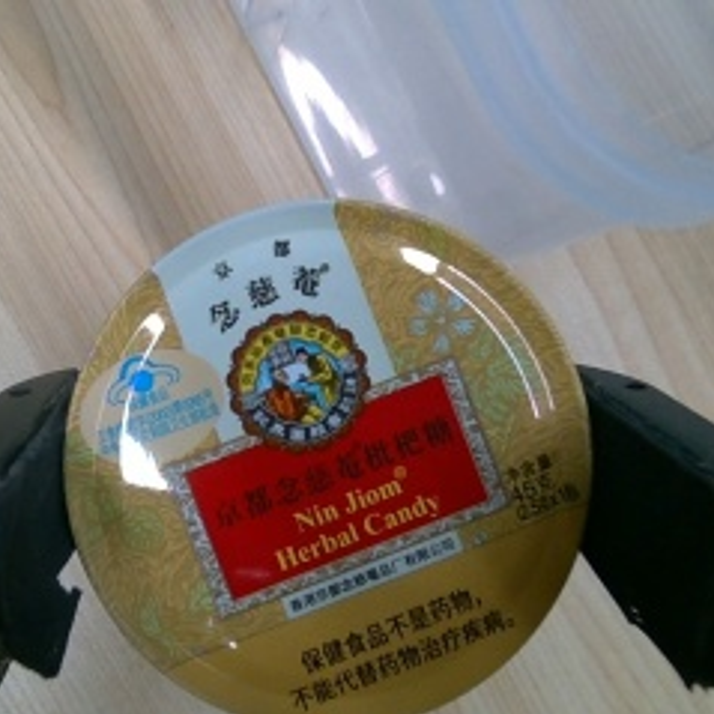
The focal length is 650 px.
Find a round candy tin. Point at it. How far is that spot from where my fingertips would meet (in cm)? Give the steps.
Where the fingertips would meet: pixel (316, 397), depth ≈ 11.2 cm
Round candy tin: pixel (330, 458), depth ≈ 7.3 cm
Forward = object depth − fingertip depth = 7.3 − 11.2 = -3.9 cm
Right of the fingertips ≈ -0.2 cm
Down from the fingertips ≈ 0.5 cm
Distance = √(forward² + right² + down²) = √((-3.9)² + (-0.2)² + 0.5²) = 3.9 cm
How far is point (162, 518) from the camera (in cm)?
7.2
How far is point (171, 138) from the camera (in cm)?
18.1
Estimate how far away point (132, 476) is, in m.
0.07
